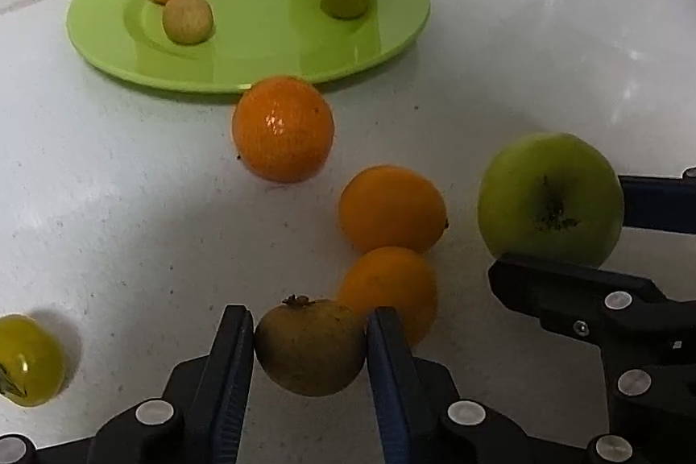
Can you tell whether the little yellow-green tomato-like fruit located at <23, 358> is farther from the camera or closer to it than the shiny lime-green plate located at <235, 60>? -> Closer
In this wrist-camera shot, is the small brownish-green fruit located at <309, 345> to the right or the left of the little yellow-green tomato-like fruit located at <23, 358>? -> Right
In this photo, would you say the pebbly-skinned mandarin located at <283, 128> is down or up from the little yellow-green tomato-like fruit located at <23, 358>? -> Up
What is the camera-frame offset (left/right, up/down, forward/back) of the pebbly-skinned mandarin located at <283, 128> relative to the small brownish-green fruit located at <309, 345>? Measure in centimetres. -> Left by 0.9cm, then up by 6.0cm, then forward by 6.5cm
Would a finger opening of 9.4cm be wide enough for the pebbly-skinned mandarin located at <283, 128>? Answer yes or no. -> Yes
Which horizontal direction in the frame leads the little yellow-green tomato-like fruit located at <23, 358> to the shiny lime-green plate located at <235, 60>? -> Right
